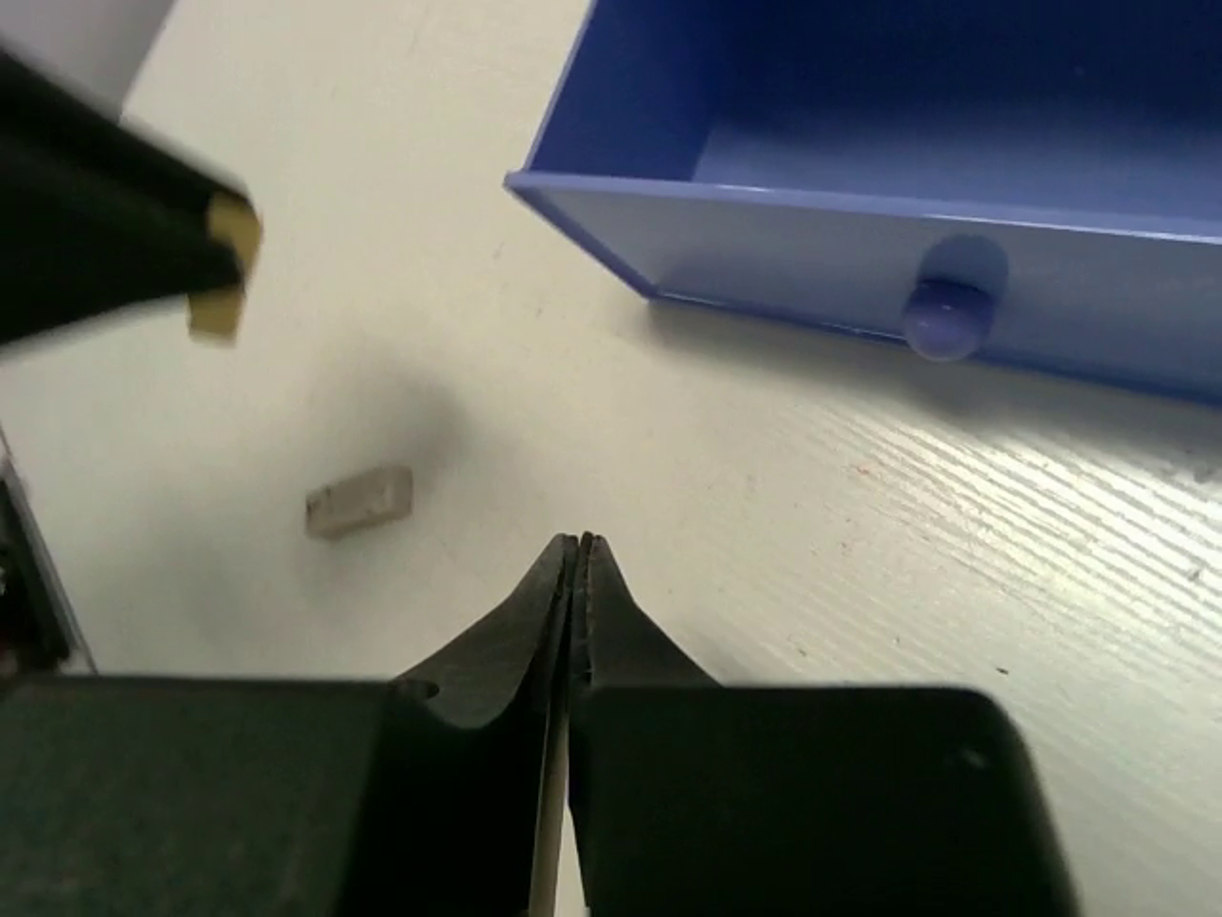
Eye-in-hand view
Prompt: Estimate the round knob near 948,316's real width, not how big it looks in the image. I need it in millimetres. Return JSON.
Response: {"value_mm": 18}

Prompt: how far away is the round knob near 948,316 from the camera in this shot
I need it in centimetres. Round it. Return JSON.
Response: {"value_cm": 16}

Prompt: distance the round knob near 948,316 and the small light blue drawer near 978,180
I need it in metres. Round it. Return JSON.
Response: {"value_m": 0.07}

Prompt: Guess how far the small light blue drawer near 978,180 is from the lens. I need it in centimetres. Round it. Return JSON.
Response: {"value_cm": 21}

